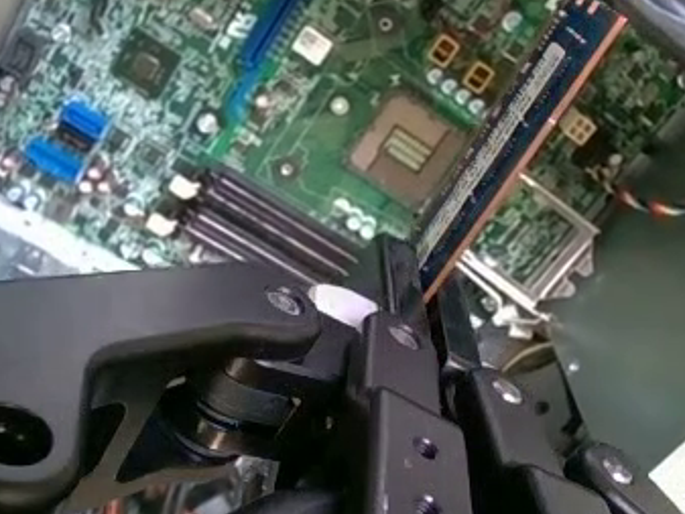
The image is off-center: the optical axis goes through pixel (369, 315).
Prompt: Give the 3D coordinates of the ram relative to the camera origin, in millimetres, with the axis convention x forward, y left, z up.
Response: 133, -26, 29

